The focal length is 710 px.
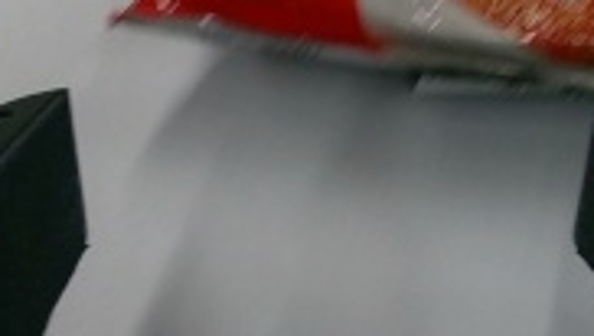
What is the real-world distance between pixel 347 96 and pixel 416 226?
0.114 ft

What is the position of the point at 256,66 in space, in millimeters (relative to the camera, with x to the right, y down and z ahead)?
(-10, -24, 166)

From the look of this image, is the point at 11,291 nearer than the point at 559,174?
Yes

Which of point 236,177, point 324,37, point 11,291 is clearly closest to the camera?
point 11,291

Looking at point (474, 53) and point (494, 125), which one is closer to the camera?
point (474, 53)

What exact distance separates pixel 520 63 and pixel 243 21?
5.2 cm

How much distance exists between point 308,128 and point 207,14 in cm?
4.0

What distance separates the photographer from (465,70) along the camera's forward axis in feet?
0.457

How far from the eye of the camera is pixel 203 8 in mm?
131

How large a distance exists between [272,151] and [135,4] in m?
0.044

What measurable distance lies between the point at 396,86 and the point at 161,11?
0.061 meters

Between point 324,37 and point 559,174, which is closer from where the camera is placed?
point 324,37

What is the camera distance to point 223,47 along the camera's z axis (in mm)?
168

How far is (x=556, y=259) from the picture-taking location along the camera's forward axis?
150 mm

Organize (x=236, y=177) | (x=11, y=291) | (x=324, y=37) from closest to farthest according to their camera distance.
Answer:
(x=11, y=291), (x=324, y=37), (x=236, y=177)

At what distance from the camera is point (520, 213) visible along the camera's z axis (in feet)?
0.506

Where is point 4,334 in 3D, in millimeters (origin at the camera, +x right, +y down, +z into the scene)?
(-34, 19, 81)

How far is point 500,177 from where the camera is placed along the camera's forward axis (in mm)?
158

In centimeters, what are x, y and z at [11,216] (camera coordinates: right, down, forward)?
(-3.4, 0.6, 8.3)

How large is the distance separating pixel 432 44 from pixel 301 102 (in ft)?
0.134

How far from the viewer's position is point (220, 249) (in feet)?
0.477

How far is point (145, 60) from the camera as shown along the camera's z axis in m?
0.165

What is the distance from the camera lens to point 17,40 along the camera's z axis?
0.165 metres
